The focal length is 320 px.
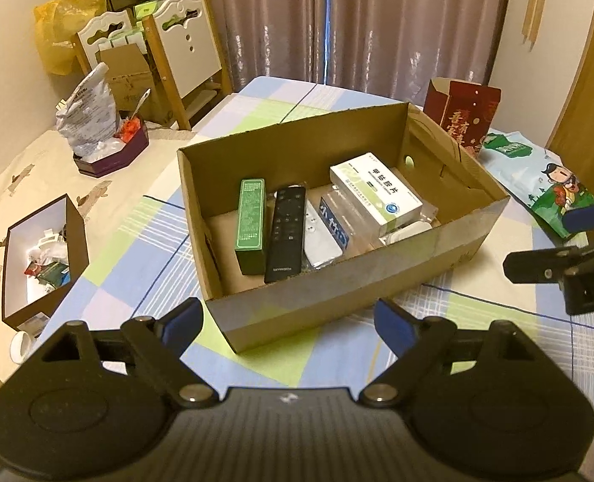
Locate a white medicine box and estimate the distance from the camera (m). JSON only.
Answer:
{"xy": [376, 193], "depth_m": 0.399}

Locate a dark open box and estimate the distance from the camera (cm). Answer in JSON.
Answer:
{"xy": [42, 261], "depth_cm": 70.2}

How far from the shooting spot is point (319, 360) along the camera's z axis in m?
0.325

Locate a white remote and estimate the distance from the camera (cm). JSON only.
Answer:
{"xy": [319, 240], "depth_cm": 37.9}

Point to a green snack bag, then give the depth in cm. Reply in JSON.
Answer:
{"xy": [541, 181], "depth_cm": 42.2}

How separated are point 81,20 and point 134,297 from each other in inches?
54.82

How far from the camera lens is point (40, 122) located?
1.140 meters

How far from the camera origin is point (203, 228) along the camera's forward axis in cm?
34.5

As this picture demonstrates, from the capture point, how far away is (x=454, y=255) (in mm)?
345

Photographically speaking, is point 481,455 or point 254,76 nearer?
point 481,455

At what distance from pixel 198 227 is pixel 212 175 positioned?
121mm

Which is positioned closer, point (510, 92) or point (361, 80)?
point (510, 92)

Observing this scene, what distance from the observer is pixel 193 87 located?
3.651ft

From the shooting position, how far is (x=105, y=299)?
0.362m

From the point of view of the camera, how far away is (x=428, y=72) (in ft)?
4.196

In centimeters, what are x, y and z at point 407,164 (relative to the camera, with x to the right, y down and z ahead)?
(18.0, -12.4, 48.1)

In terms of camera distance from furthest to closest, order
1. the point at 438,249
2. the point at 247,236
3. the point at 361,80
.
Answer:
1. the point at 361,80
2. the point at 247,236
3. the point at 438,249

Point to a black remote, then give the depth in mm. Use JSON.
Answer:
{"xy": [286, 233], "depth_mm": 371}

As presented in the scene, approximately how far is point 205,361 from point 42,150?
4.787 feet

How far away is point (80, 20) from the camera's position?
885mm

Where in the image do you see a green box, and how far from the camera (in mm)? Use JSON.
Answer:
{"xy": [252, 227], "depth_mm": 365}

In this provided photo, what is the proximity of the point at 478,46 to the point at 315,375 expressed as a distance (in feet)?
4.875

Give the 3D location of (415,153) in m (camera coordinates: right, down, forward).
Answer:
(0.182, -0.132, 0.443)
